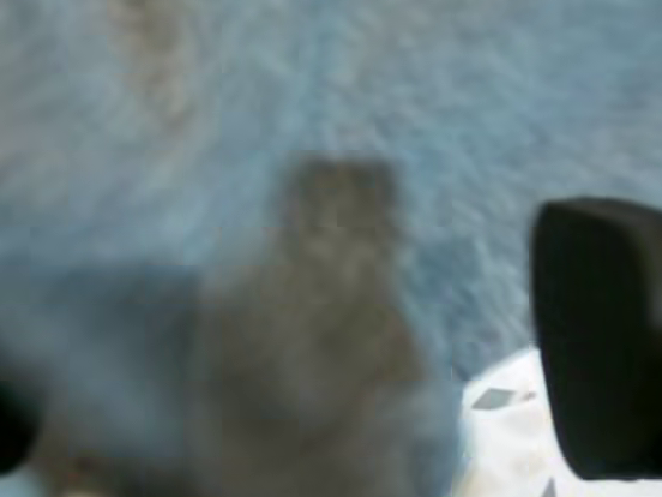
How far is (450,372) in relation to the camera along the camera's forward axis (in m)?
0.159

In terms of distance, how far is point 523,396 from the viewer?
168 mm

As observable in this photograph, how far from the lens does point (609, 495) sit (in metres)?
0.178

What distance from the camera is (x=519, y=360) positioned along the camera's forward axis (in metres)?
0.166

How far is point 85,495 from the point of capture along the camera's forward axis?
0.141 m
